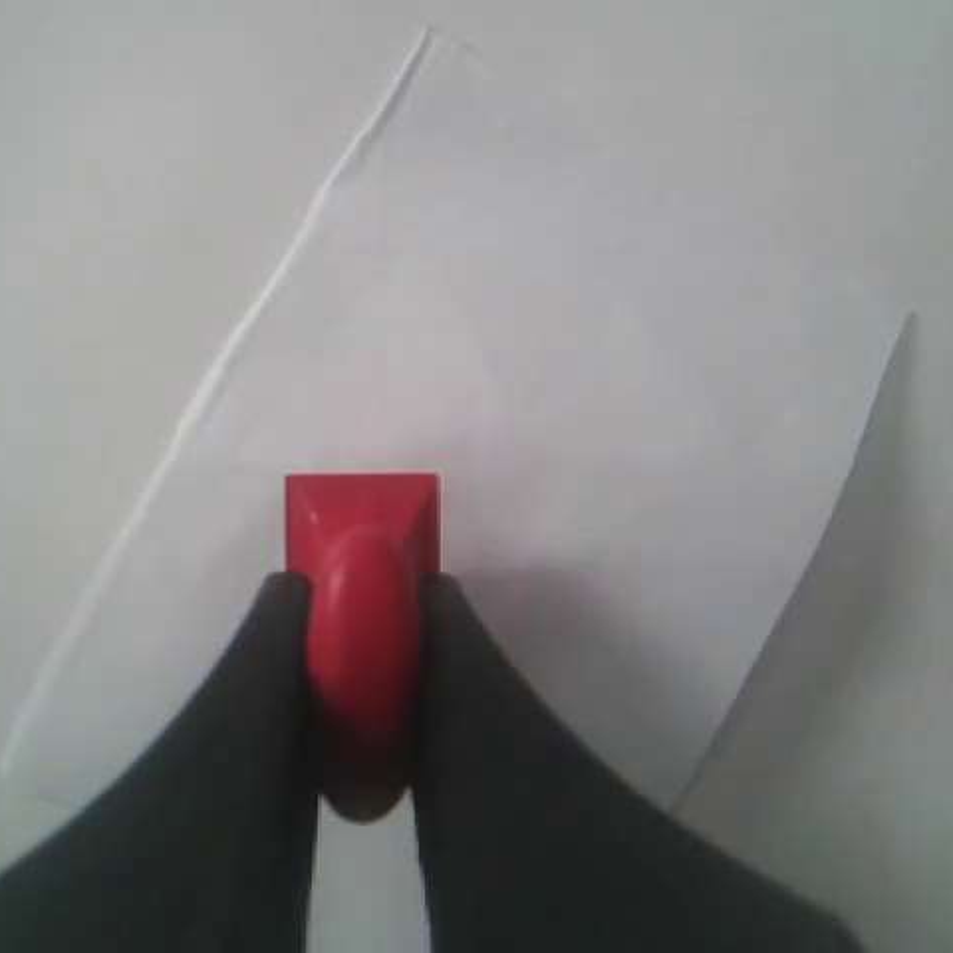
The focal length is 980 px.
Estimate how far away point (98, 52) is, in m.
0.162
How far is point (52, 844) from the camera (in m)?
0.072
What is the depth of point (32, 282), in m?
0.163
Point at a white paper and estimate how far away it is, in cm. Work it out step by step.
Pixel: (503, 308)
Edges: (201, 391), (736, 690)
Apparent size = sqrt((736 - 201)**2 + (690 - 391)**2) = 613 px
Actual size ~ 9.8 cm
Distance = focal length * actual size / apparent size = 980 * 9.8 / 613 = 15.7 cm
